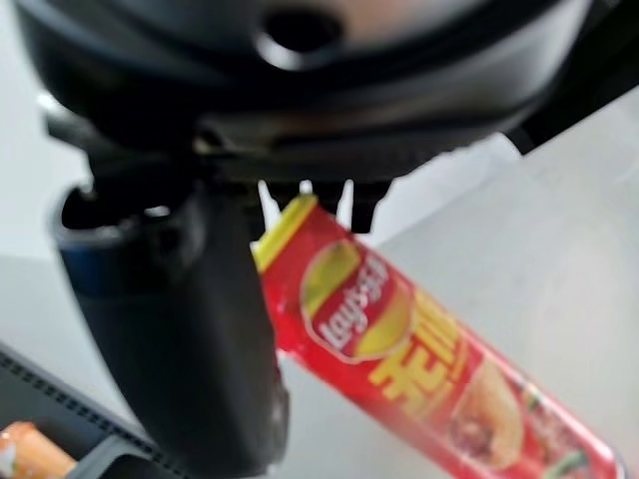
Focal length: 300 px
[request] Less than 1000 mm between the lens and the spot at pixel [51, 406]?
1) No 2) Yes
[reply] 2)
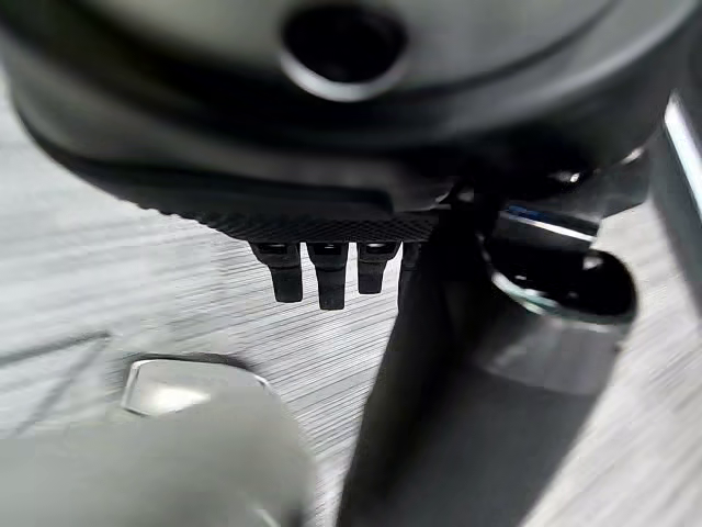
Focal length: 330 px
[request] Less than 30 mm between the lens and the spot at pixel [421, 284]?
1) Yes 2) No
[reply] 2)
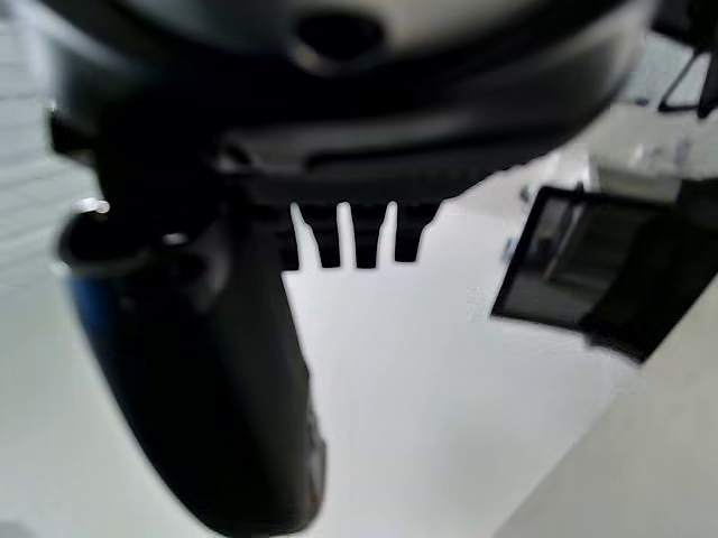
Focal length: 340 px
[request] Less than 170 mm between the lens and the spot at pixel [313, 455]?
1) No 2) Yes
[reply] 2)
